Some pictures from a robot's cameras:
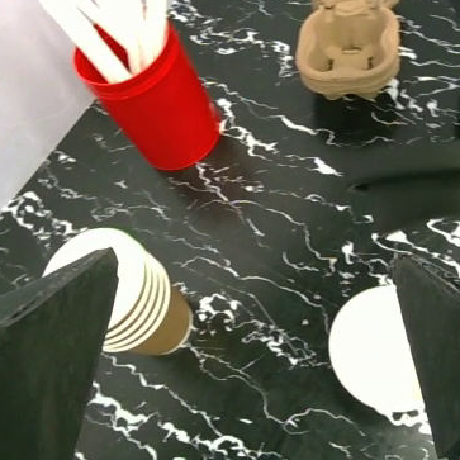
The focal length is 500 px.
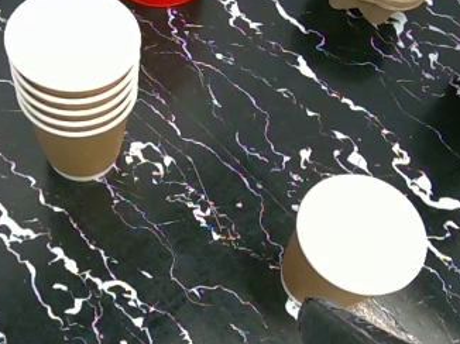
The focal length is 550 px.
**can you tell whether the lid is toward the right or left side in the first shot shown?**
right

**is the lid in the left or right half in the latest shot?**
left

